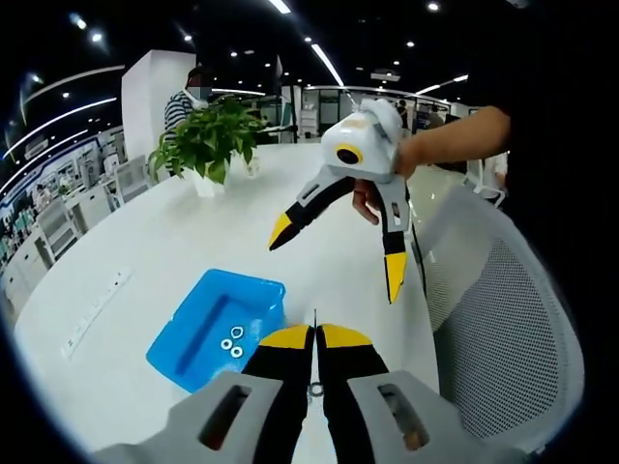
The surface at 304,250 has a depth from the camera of thirty-nine centimetres.
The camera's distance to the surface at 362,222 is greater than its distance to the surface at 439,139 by twenty-six centimetres.
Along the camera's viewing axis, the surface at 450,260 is thirty centimetres out.
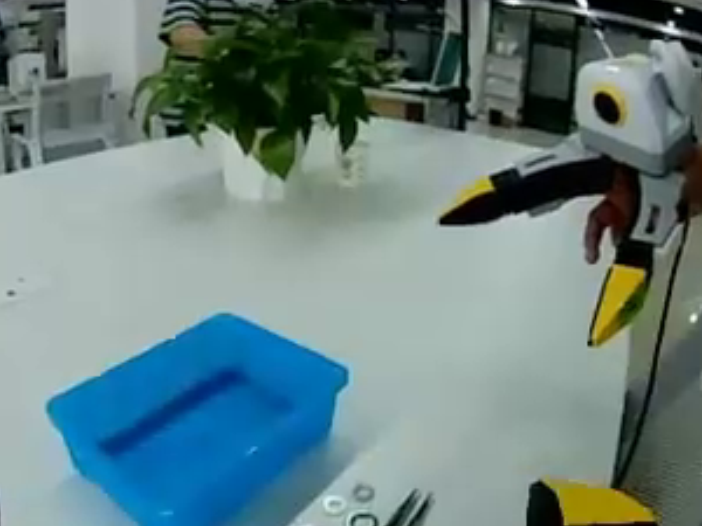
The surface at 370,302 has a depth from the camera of fifty-three centimetres.
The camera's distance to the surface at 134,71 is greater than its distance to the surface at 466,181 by one hundred seventy-seven centimetres.
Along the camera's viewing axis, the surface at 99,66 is two hundred ninety-nine centimetres out.
